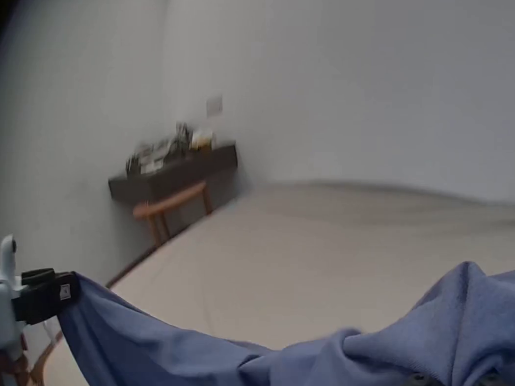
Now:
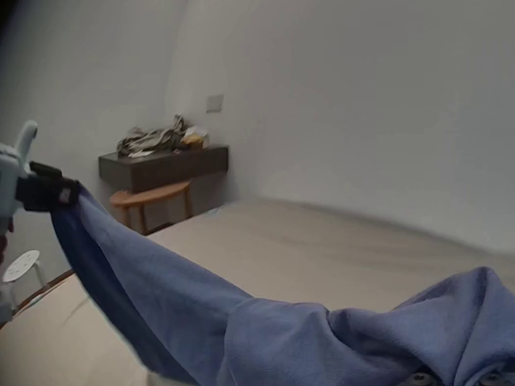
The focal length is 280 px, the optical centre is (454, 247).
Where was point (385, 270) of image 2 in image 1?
[396, 225]
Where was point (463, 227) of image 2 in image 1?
[459, 182]
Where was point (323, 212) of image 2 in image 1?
[333, 186]
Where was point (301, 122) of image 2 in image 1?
[301, 110]
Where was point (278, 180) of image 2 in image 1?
[287, 165]
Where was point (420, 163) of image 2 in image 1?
[414, 131]
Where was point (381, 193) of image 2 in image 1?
[383, 162]
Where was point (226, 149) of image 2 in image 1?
[233, 146]
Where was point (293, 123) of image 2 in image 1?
[294, 112]
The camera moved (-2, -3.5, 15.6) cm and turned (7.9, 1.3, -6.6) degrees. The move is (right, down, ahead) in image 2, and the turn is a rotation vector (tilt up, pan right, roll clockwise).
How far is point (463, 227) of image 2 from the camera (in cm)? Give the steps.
In image 1: (459, 182)
Lens distortion: small
Without the rotation = (459, 182) rotated by (-7.9, -1.3, 6.6) degrees = (458, 222)
Parallax in x = 458 − 463 = -5 px, too small to triangulate
Depth by eye ≈ 108.7 cm
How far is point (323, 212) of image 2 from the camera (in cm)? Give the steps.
In image 1: (333, 186)
Lens distortion: too large to triangulate
Depth by eye ≈ 112.9 cm
